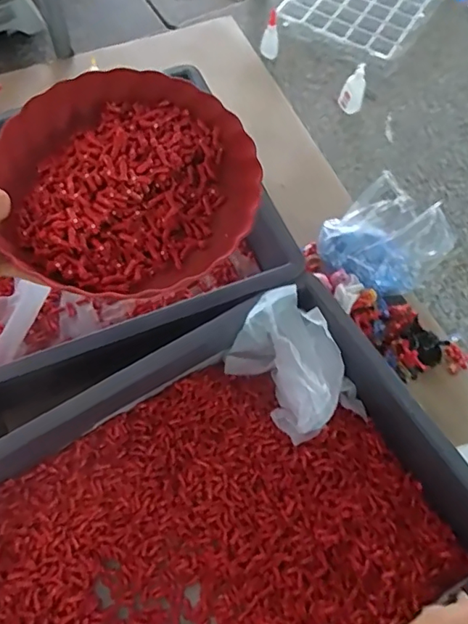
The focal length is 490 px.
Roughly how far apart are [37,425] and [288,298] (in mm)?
343

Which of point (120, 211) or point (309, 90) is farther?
point (309, 90)

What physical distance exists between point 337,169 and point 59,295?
0.54m

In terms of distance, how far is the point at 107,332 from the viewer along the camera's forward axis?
596 millimetres

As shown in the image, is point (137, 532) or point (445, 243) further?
point (445, 243)

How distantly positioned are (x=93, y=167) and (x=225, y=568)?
1.566 ft

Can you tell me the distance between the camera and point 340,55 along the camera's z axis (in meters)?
1.03

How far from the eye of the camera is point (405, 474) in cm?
63.2

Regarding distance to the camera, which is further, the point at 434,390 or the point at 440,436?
the point at 434,390

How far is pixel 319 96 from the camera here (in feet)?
3.20

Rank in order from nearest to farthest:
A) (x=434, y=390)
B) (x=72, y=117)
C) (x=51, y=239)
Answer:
(x=51, y=239) → (x=72, y=117) → (x=434, y=390)

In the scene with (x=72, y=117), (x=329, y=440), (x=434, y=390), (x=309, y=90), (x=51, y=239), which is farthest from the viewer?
(x=309, y=90)

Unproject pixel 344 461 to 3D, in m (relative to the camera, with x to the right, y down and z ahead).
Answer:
(0.142, 0.195, 0.643)

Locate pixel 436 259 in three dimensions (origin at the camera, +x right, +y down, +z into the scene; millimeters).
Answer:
(315, -82, 780)

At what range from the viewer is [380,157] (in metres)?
0.91

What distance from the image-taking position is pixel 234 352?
0.66 meters

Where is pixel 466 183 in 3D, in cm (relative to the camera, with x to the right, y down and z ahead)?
(42.1, -23.3, 90.8)

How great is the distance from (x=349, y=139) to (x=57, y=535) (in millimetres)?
813

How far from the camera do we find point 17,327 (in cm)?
65.4

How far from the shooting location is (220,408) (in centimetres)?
65.5

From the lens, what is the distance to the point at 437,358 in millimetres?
724

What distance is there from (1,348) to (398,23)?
1.03m

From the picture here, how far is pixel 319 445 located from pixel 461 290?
367 mm
